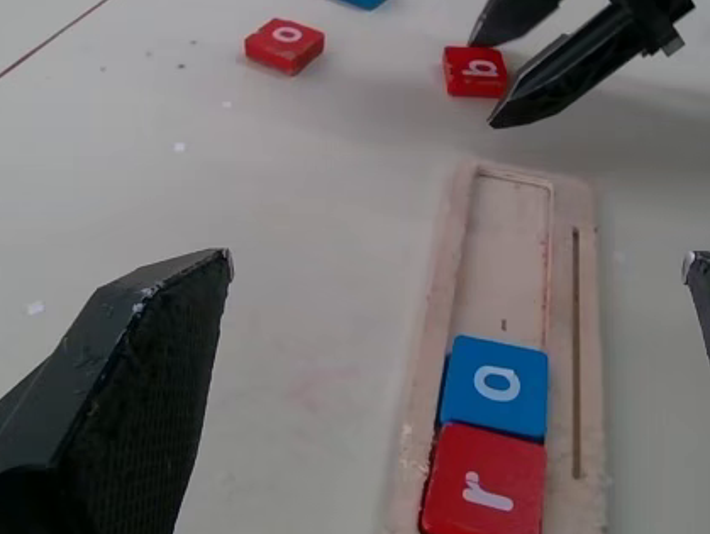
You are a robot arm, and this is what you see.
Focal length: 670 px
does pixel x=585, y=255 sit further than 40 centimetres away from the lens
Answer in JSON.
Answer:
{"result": false}
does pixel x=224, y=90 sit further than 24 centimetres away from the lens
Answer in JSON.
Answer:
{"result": true}
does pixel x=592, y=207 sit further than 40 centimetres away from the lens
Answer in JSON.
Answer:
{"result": false}
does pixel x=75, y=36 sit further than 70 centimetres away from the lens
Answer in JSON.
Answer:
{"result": false}
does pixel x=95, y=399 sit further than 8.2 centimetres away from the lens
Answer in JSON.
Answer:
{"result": false}
